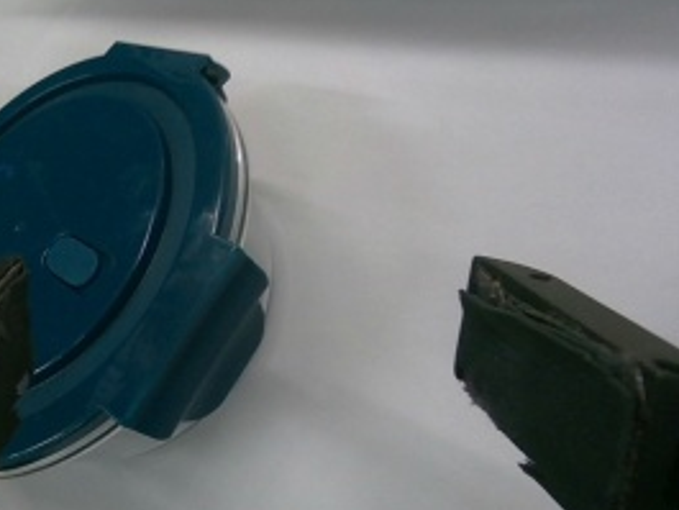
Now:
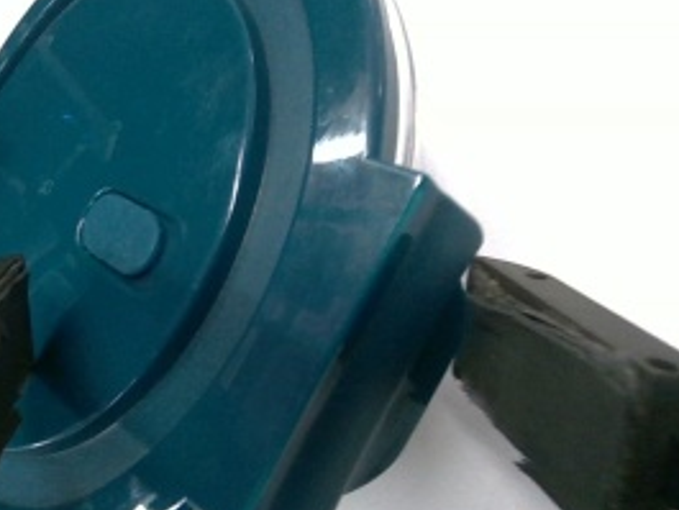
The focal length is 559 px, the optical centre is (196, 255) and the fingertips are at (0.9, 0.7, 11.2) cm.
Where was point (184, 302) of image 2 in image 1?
[105, 306]
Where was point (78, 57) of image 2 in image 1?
[48, 145]
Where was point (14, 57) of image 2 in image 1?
out of view
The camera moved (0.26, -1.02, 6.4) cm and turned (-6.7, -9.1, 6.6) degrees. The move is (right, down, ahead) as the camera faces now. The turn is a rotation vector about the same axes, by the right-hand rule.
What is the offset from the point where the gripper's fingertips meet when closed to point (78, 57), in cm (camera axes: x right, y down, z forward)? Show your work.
Match in image 1: (48, 145)
Lens distortion: small
Without the rotation = (48, 145) rotated by (6.7, 9.1, -6.6) degrees = (122, 93)
Shift in x = 122 - 78 = 44 px
Pixels from centre = 122 - 196 = -74 px
Depth = (focal length · move right - pixels from centre · move ahead) / shift = (559 · 0.26 - (-74) · 6.4) / 44 = (145.34 - (-473.6)) / 44 = 618.94 / 44 = 14.1 cm
Right of the camera = (x - centre x) · depth / focal length = (78 - 196) · 14.1 / 559 = -3.0 cm
Down from the camera = (y - centre y) · depth / focal length = (57 - 255) · 14.1 / 559 = -5.0 cm
From the fingertips = (right, down, depth) - fingertips = (-3.0, -5.0, 14.1) - (0.9, 0.7, 11.2) = (-3.9, -5.7, 2.9) cm
Between the fingers? no
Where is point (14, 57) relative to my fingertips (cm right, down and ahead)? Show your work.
Match in image 1: out of view, so can't triangulate
Depth ≈ 15.9 cm
Right of the camera = (x - centre x) · depth / focal length = (14 - 196) · 15.9 / 559 = -5.2 cm
Down from the camera = (y - centre y) · depth / focal length = (57 - 255) · 15.9 / 559 = -5.6 cm
From the fingertips = (right, down, depth) - fingertips = (-5.2, -5.6, 15.9) - (0.9, 0.7, 11.2) = (-6.1, -6.3, 4.7) cm
Between the fingers? no
